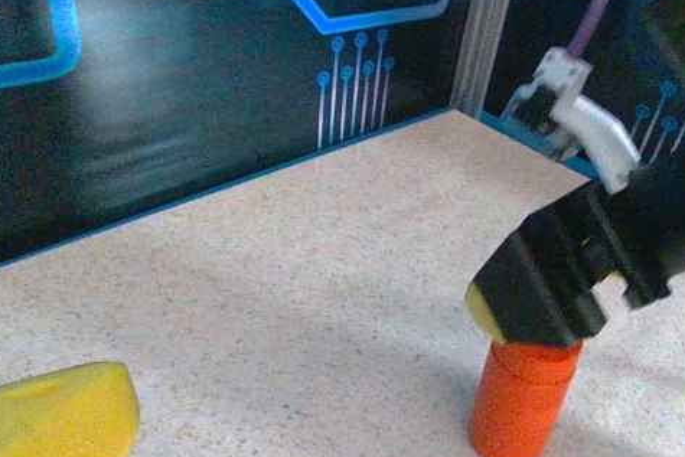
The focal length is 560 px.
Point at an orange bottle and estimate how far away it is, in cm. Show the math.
Position in the image: (525, 382)
Edges: (480, 384), (558, 410)
Span in the image = √((558 − 480)² + (410 − 384)²) = 82 px
Physical span ≈ 5.0 cm
Depth = focal length × physical span / span in the image = 560 × 5.0 / 82 = 34.1 cm
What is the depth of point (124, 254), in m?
0.49
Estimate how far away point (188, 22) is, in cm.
50.9
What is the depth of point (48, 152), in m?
0.47
